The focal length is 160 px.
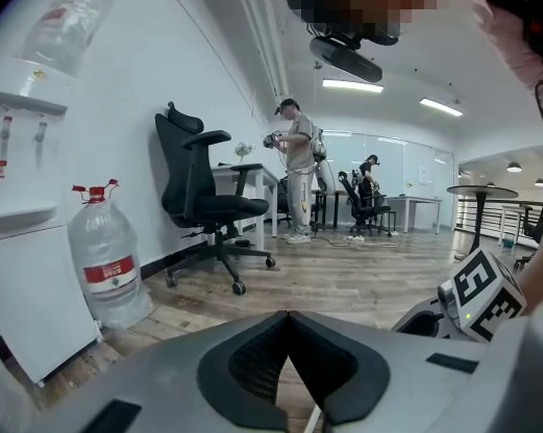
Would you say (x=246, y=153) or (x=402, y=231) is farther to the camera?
(x=402, y=231)

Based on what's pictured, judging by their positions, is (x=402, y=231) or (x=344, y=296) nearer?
(x=344, y=296)

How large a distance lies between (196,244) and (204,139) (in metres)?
0.951

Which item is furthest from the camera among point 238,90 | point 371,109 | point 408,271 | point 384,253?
point 371,109

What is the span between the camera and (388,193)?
3.350 metres

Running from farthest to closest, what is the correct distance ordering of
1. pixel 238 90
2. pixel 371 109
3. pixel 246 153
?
1. pixel 371 109
2. pixel 238 90
3. pixel 246 153

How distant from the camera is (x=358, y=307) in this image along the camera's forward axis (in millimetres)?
522

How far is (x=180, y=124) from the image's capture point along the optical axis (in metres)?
0.947

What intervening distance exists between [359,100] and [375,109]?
49.6 centimetres

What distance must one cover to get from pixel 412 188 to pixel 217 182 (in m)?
4.484

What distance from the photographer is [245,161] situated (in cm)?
240.3

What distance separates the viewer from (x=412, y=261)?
0.963 meters

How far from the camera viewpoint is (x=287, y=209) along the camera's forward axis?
10.566 ft

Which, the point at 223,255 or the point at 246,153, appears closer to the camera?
the point at 223,255

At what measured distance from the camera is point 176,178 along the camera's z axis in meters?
0.807

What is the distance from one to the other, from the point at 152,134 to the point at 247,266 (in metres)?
1.051

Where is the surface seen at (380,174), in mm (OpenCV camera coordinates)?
(2679, -1110, 3368)

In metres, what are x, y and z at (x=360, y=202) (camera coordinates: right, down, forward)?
(1.420, -0.251, 2.324)

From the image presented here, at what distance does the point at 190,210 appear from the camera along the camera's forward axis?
0.674 m

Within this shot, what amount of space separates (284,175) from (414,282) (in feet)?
11.809

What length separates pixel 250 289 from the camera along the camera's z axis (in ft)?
2.349

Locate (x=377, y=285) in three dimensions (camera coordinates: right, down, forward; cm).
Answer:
(55.9, 35.8, 67.4)

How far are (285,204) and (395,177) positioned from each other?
293.8 cm
